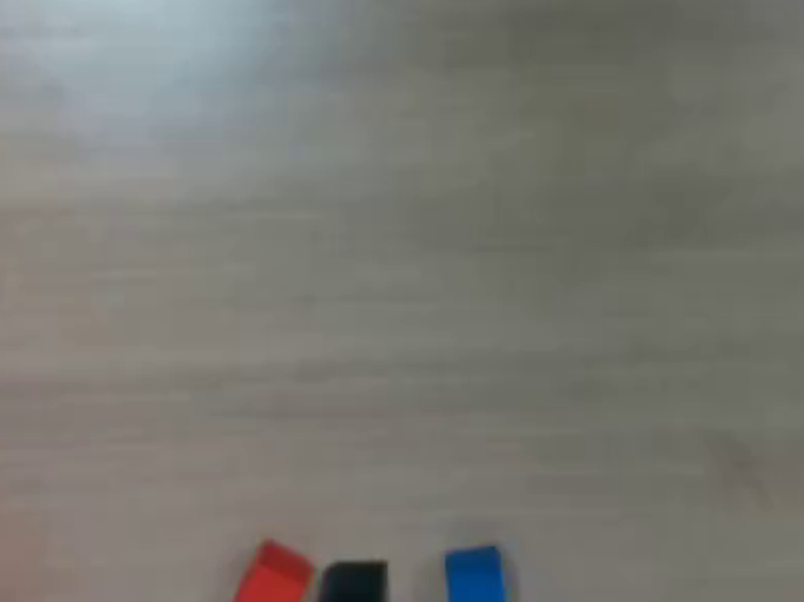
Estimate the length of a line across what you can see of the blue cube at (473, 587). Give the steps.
Physical size ≈ 2.6 cm
Opposite edges: (447, 591), (504, 583)
Apparent size = √((504 - 447)² + (591 - 583)²) = 58 px
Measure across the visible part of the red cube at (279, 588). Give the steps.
Physical size ≈ 2.8 cm
Opposite edges: (246, 572), (301, 600)
Apparent size = √((301 - 246)² + (600 - 572)²) = 62 px
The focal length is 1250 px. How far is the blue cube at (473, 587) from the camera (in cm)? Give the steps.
Distance from the camera = focal length · physical size / apparent size = 1250 · 2.6 / 58 = 56.0 cm
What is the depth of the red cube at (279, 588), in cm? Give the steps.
Distance from the camera = focal length · physical size / apparent size = 1250 · 2.8 / 62 = 56.5 cm
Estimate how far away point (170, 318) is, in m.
0.57
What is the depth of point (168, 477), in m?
0.58
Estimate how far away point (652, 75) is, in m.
0.57
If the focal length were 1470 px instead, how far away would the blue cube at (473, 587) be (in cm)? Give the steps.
Distance from the camera = focal length · physical size / apparent size = 1470 · 2.6 / 58 = 65.9 cm
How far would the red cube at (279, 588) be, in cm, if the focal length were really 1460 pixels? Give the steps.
Distance from the camera = focal length · physical size / apparent size = 1460 · 2.8 / 62 = 65.9 cm
